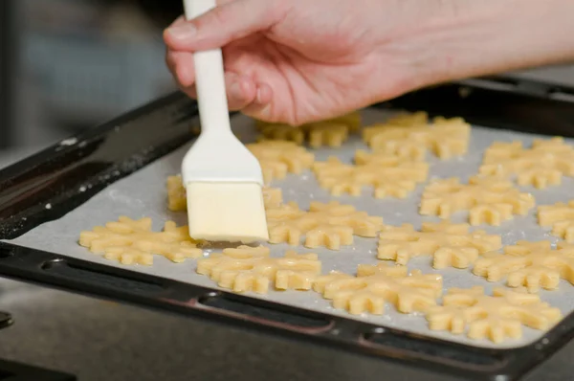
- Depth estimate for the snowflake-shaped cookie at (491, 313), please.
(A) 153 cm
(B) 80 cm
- B
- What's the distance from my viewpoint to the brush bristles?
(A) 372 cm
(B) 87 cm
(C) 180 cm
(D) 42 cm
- B
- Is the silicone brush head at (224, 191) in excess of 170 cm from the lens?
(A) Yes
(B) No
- B
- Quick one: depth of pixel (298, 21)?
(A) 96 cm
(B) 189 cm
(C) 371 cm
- A
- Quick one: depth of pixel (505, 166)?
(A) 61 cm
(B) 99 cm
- B
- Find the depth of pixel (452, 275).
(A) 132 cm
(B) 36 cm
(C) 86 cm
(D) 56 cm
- C
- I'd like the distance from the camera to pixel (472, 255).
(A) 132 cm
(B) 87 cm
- B
